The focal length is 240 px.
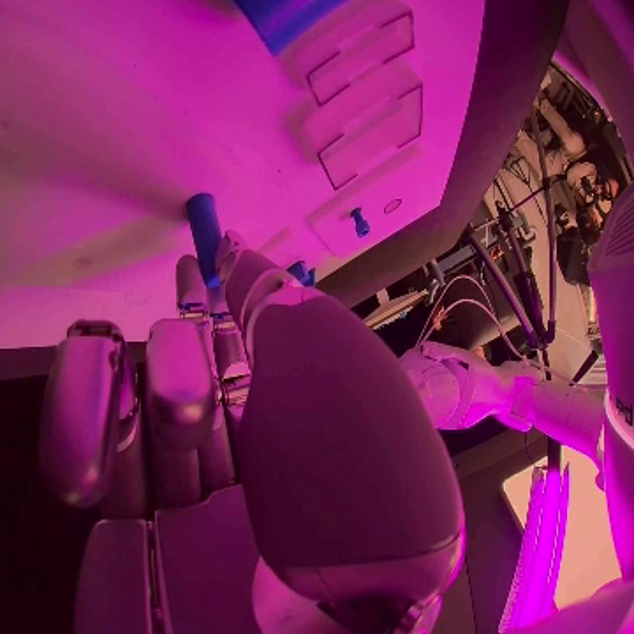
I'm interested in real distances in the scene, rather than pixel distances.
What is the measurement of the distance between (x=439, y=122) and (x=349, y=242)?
0.470ft

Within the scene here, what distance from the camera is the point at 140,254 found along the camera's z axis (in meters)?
0.129

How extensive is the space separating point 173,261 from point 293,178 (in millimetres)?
102

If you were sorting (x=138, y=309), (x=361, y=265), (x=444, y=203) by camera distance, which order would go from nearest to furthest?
(x=138, y=309)
(x=444, y=203)
(x=361, y=265)

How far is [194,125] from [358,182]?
5.33 inches

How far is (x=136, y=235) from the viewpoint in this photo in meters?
0.115

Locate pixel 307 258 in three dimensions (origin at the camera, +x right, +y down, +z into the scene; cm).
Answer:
(-1.0, -5.2, 26.1)

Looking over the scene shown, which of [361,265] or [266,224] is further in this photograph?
[361,265]

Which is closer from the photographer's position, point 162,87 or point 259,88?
point 162,87

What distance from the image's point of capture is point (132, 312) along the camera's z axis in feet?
0.583

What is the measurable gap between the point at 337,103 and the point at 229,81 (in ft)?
0.167

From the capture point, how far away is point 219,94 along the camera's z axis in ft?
0.266

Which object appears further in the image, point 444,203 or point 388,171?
point 444,203

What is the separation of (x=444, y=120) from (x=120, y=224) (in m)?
0.239

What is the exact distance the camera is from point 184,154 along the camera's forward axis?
95 mm

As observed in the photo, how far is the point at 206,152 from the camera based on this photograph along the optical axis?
0.335ft

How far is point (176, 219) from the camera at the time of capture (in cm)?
12.6

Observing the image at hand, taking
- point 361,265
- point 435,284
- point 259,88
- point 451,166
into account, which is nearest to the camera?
point 259,88

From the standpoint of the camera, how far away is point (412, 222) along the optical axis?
1.101 feet

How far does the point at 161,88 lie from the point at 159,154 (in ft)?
0.092

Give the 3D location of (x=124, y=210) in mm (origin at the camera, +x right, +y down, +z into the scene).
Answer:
(-101, -49, 96)

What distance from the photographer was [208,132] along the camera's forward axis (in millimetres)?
94

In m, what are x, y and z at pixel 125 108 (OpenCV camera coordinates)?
(-0.071, -0.069, 0.060)
